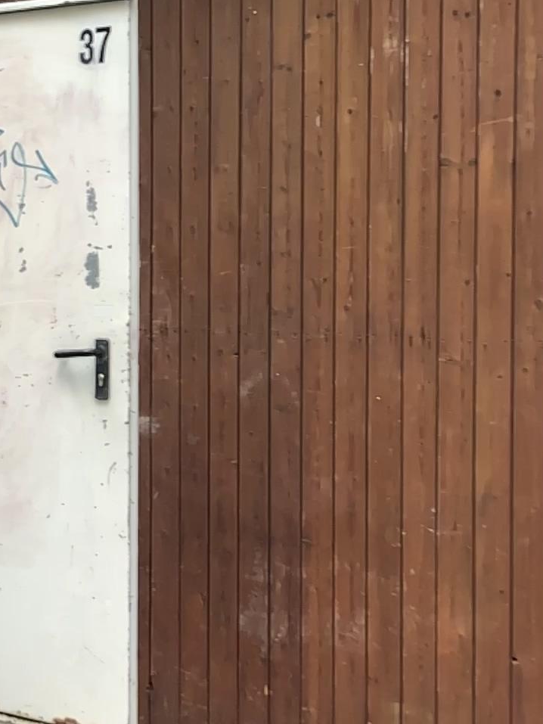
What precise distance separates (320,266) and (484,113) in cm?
54

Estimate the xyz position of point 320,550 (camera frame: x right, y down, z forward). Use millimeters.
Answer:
(119, 458, 2977)

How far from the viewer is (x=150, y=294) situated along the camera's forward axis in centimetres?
315

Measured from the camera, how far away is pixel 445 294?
2779 mm

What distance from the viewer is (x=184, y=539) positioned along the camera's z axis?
10.4 feet

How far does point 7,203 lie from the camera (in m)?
3.34

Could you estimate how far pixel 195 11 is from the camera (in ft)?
9.93

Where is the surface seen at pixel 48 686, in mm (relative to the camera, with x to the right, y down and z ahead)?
(-623, 902, 3416)

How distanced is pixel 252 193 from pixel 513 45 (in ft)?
2.39

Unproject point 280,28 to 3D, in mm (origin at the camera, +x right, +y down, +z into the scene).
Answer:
(22, -816, 2919)

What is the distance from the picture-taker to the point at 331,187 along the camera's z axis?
2888mm

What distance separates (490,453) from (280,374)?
0.56 m

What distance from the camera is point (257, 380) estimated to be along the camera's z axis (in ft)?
9.91

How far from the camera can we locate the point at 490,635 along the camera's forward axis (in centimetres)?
279

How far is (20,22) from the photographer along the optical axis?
3.29 metres
